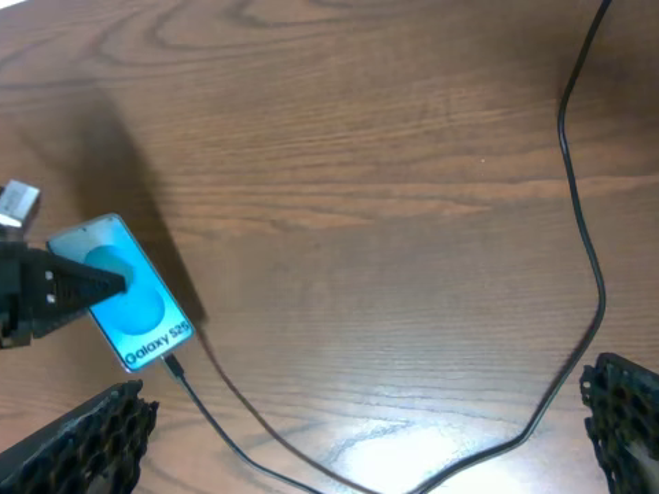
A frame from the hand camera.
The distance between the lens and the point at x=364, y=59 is 43.1 cm.
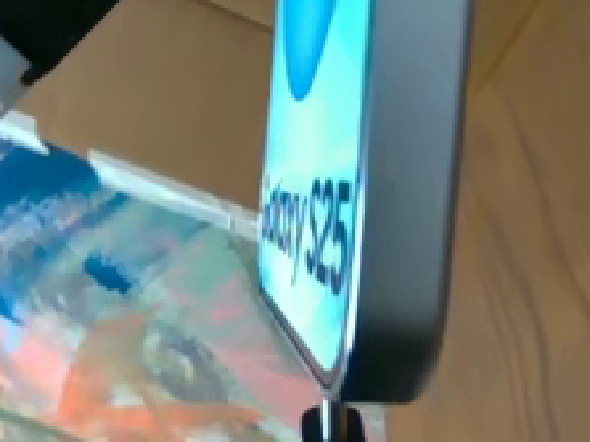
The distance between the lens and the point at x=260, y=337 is 106.0 cm.
